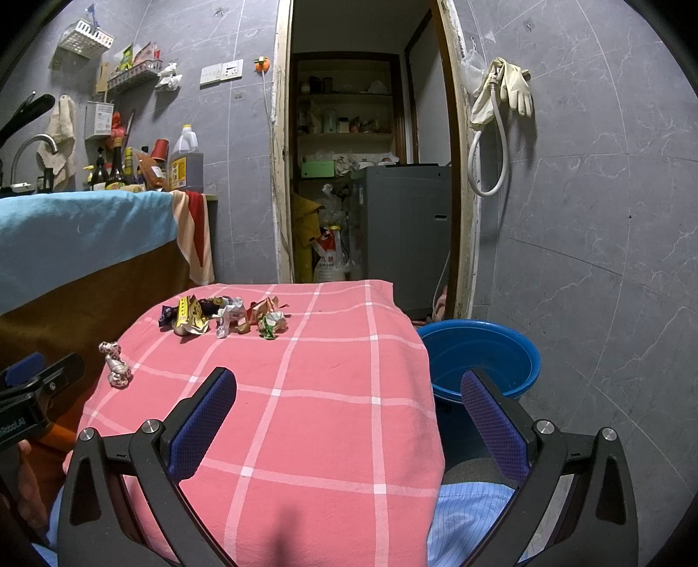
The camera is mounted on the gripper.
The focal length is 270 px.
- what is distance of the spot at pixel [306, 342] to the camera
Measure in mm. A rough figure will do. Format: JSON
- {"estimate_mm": 348}
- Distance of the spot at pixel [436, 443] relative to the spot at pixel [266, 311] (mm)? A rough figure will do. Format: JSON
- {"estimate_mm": 306}
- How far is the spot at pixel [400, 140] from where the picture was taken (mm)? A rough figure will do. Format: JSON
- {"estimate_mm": 1898}
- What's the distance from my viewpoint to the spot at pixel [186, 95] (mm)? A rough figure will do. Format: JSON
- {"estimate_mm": 679}
